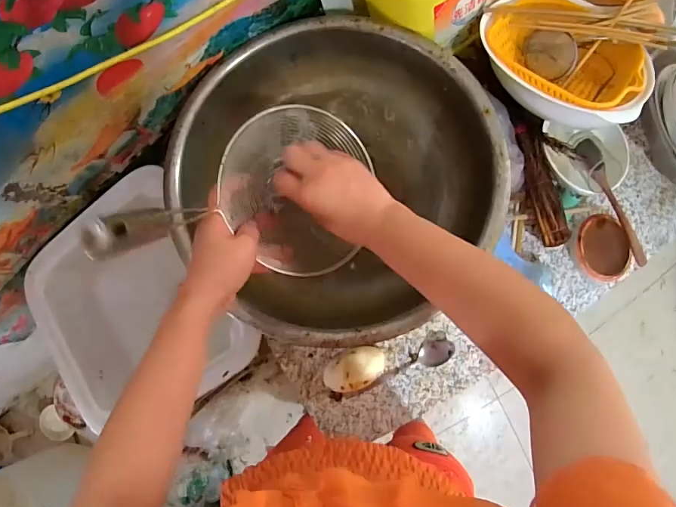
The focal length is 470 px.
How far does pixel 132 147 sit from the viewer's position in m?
0.620

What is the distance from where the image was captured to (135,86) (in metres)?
0.505

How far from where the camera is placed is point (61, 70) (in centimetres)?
39.7

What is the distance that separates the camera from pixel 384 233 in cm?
41.1

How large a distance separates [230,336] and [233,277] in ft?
0.824

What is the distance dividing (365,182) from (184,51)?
29.0cm

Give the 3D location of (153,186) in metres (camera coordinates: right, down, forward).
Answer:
(-0.266, -0.105, 0.640)

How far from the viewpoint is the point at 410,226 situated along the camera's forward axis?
15.80 inches

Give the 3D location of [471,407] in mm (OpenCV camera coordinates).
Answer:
(397, 427, 1250)

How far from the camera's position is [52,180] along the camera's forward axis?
0.550m

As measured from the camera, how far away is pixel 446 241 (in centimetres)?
37.9

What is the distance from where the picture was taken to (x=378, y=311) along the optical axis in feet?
1.838

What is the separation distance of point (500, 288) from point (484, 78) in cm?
39.0

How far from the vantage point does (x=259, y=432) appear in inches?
52.05

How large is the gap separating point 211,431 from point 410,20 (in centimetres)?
114.1

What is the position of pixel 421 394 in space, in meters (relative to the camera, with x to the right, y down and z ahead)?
(0.117, 0.189, 0.607)

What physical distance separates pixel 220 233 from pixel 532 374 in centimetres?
27.6
